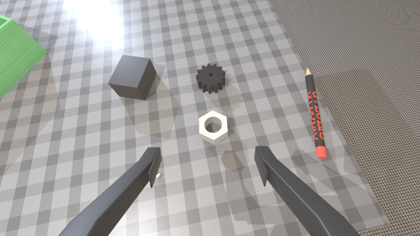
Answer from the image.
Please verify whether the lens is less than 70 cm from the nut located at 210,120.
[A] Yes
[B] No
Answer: A
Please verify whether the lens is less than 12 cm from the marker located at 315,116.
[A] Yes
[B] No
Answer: B
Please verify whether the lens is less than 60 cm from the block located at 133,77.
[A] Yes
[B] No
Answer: A
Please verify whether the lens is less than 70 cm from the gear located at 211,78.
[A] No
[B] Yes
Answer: B
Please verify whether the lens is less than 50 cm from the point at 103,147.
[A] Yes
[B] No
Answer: A
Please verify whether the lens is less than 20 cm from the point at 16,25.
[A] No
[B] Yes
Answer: A
